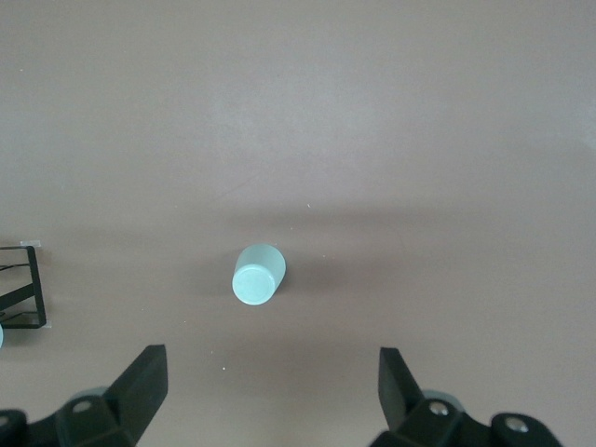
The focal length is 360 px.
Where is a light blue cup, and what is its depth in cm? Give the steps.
Pixel: (259, 272)
Endpoints: (236, 263), (279, 284)
Size in pixels = sqrt((279 - 236)^2 + (284 - 263)^2) = 48 px
True size: about 6.4 cm
Depth = focal length * true size / size in pixels = 360 * 6.4 / 48 = 48.0 cm
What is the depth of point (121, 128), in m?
0.522
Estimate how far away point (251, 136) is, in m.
0.522
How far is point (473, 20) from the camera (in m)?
0.491
